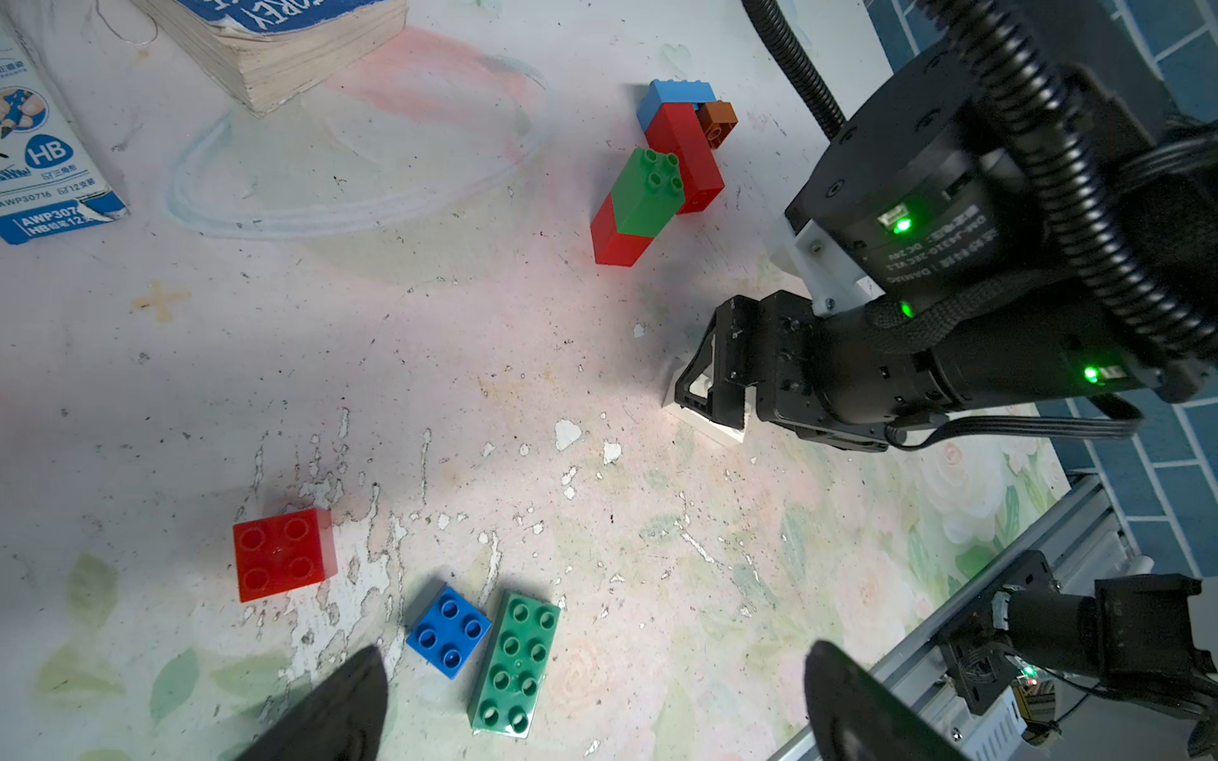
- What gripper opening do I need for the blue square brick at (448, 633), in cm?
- About 3.2 cm.
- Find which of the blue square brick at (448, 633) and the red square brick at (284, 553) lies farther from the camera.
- Farther: the blue square brick
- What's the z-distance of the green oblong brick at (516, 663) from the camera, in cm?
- Maybe 23.3 cm.
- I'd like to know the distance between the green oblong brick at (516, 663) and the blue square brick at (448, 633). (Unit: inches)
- My estimate is 1.6 in.
